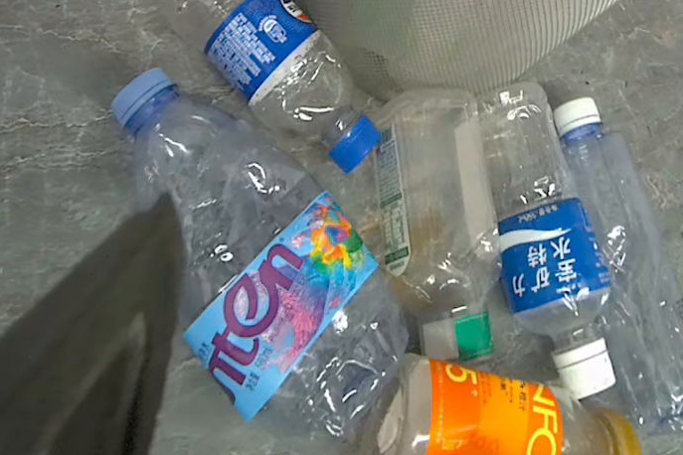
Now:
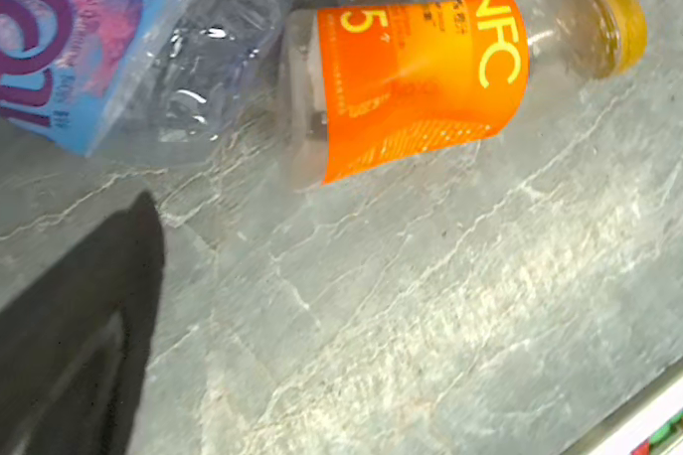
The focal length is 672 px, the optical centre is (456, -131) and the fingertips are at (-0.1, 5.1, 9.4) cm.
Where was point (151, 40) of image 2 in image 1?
[320, 341]
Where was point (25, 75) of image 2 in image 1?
[243, 337]
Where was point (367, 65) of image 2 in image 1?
[460, 409]
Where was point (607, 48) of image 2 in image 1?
out of view
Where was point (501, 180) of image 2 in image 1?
out of view
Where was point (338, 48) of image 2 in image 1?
[443, 388]
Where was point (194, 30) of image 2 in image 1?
[349, 343]
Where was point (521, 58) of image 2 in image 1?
[556, 448]
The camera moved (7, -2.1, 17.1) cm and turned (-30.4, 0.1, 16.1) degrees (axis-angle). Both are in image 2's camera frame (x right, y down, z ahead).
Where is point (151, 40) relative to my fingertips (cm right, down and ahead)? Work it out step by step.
In image 1: (320, 341)
Lens distortion: small
Without the rotation = (320, 341) rotated by (30.4, -0.1, -16.1) degrees = (410, -58)
Shift in x = 410 - 151 = 259 px
Pixels from centre = 410 - 456 = -46 px
Depth = (focal length * move right - pixels from centre * move ahead) / shift = (672 * 7 - (-46) * 17.1) / 259 = (4704 - (-786.6)) / 259 = 5490.6 / 259 = 21.2 cm
Right of the camera ~ -9.7 cm
Down from the camera ~ 5.1 cm
From the fingertips = (right, down, depth) - fingertips = (-9.7, 5.1, 21.2) - (-0.1, 5.1, 9.4) = (-9.6, 0.0, 11.8) cm
Between the fingers? no
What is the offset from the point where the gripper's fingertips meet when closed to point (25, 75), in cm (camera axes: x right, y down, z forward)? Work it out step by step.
In image 1: (243, 337)
Lens distortion: small
Without the rotation = (243, 337) rotated by (30.4, -0.1, -16.1) degrees = (350, -44)
Shift in x = 350 - 25 = 325 px
Pixels from centre = 350 - 456 = -106 px
Depth = (focal length * move right - pixels from centre * move ahead) / shift = (672 * 7 - (-106) * 17.1) / 325 = (4704 - (-1812.6)) / 325 = 6516.6 / 325 = 20.1 cm
Right of the camera ~ -13.0 cm
Down from the camera ~ 5.8 cm
From the fingertips = (right, down, depth) - fingertips = (-13.0, 5.8, 20.1) - (-0.1, 5.1, 9.4) = (-12.9, 0.7, 10.7) cm
Between the fingers? no
